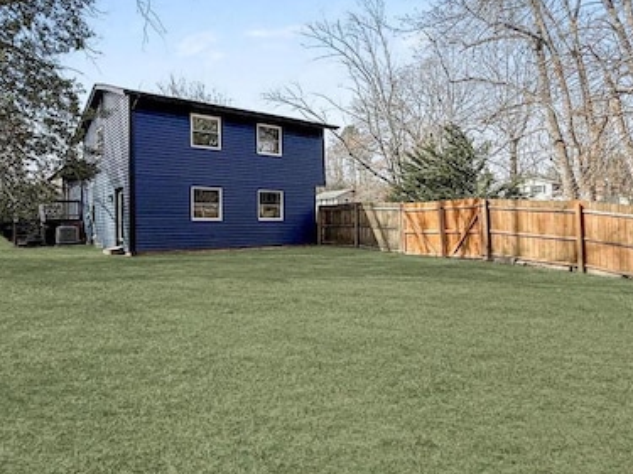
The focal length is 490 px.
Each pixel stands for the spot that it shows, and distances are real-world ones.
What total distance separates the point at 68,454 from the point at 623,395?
10.2 feet

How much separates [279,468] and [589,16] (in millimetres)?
8368

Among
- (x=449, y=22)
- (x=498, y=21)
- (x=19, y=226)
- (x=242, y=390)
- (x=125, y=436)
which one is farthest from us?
(x=19, y=226)

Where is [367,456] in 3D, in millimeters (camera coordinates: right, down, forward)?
(217, 972, 2262)

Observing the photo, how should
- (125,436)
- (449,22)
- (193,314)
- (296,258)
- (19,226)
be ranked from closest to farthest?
(125,436) → (193,314) → (449,22) → (296,258) → (19,226)

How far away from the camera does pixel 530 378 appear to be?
11.1 ft

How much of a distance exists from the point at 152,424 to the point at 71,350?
1.47 meters

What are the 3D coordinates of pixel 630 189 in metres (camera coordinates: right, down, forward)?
(10.83, -1.70, 17.82)

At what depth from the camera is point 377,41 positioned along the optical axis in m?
20.8

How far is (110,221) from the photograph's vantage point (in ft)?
47.3

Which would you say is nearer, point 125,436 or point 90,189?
point 125,436

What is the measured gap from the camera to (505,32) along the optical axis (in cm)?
1259

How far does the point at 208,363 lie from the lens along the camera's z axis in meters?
3.44

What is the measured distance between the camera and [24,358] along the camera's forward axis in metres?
3.31

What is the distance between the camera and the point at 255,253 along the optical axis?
12874 millimetres

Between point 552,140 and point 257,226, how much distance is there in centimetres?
887

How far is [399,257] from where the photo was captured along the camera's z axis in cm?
1244

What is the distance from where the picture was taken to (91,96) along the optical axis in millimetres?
15756

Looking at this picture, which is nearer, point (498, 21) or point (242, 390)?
point (242, 390)

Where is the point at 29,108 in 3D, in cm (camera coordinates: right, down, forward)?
(-475, -212, 770)

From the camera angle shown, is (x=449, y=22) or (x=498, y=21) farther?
(x=498, y=21)

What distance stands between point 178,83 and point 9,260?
21642mm

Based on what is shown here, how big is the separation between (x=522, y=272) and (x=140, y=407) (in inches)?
331
